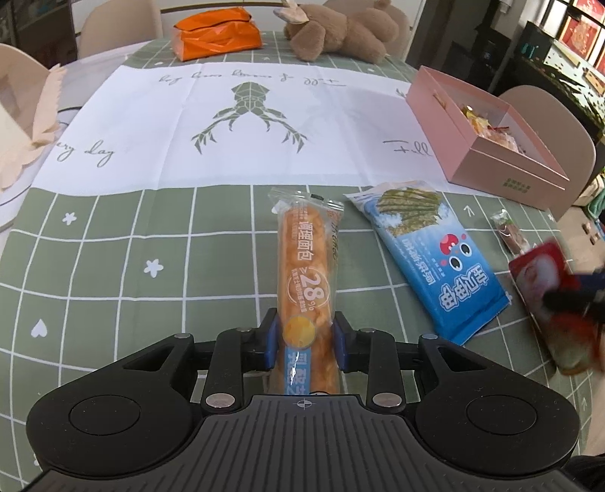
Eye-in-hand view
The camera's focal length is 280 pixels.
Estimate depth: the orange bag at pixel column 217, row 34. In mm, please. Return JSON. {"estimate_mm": 358}
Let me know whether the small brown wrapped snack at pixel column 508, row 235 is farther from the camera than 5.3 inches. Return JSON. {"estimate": true}
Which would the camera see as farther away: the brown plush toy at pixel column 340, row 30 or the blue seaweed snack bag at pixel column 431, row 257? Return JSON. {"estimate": "brown plush toy"}
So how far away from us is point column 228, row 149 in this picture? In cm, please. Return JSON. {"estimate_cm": 24.6}
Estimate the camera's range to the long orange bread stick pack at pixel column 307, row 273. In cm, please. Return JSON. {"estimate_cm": 14.4}
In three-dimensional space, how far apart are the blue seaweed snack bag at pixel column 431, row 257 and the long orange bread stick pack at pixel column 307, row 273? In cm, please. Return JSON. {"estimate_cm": 10.2}
